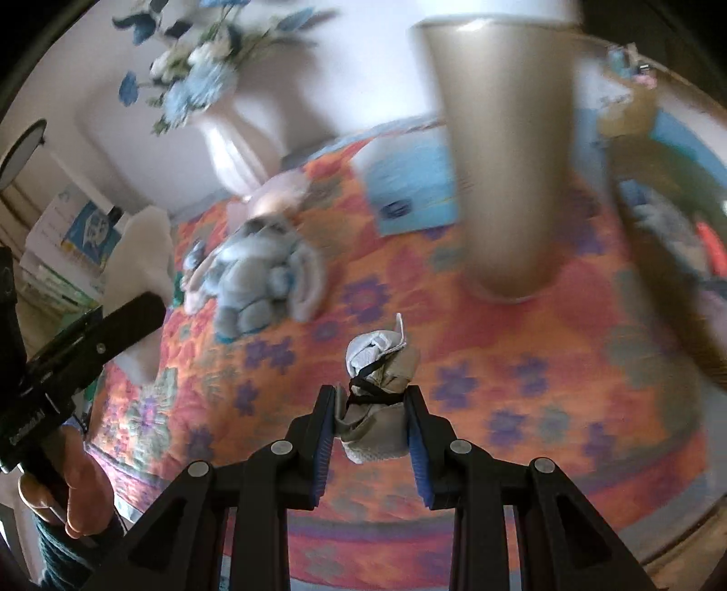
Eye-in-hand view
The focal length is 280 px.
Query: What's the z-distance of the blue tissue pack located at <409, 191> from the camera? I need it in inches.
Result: 7.4
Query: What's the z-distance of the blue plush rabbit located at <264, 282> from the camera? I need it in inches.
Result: 8.5
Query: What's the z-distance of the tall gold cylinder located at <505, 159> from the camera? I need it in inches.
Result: 3.6
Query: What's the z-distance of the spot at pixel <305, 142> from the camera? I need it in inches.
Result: 15.7
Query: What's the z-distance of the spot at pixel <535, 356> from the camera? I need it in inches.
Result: 5.9
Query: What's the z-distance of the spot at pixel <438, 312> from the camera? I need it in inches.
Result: 7.4
